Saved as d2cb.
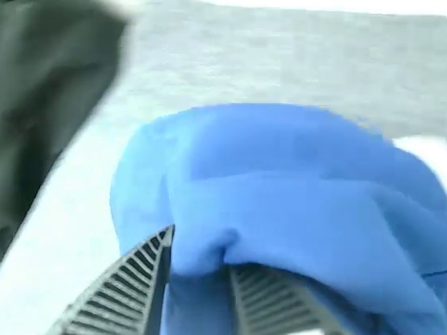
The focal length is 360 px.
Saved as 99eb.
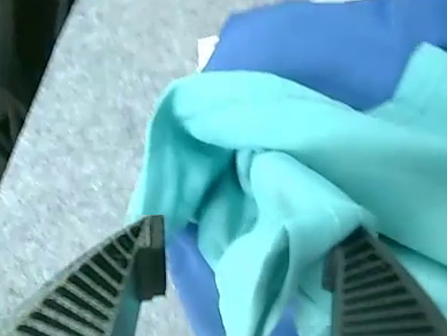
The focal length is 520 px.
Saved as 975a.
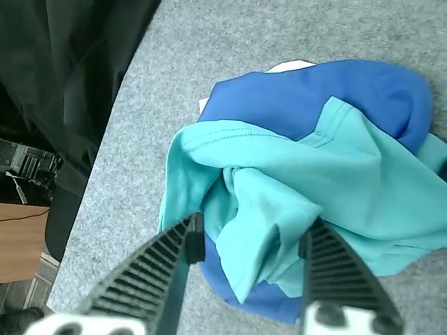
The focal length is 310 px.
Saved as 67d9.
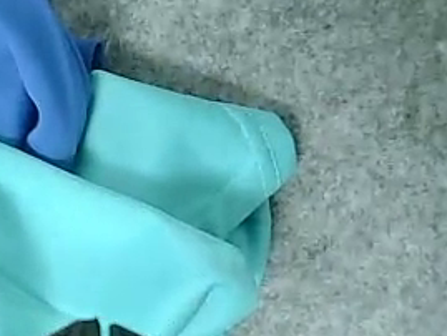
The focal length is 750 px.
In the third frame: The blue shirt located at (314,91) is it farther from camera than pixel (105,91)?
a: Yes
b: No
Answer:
b
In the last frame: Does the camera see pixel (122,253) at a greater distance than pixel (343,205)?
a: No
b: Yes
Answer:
a
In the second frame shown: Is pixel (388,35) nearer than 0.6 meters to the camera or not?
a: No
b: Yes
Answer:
b
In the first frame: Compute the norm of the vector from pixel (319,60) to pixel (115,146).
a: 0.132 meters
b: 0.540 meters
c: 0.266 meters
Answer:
c
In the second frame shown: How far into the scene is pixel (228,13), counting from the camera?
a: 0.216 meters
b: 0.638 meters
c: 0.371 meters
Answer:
c
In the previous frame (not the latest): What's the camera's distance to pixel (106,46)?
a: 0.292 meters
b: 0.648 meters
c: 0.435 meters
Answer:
c
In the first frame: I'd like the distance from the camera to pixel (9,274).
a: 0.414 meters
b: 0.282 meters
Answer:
a
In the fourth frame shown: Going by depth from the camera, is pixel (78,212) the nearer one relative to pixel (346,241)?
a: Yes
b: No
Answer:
a
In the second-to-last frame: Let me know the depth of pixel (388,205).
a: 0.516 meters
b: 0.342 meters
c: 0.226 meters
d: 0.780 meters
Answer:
c
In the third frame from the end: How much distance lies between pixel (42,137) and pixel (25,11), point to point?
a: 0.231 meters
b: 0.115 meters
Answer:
b
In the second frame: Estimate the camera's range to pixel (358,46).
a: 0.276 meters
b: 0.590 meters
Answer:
a
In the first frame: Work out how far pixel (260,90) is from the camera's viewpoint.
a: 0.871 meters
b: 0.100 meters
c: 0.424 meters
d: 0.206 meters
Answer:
c
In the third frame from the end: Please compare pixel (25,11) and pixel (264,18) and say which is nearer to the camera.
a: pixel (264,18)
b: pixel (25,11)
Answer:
a
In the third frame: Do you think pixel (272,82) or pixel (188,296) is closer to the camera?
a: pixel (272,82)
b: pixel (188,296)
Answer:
a
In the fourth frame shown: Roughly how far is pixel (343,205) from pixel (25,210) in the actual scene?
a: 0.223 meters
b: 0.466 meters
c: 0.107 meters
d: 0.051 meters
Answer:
c
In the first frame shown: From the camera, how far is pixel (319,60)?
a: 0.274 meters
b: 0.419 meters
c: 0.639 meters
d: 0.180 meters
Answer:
b
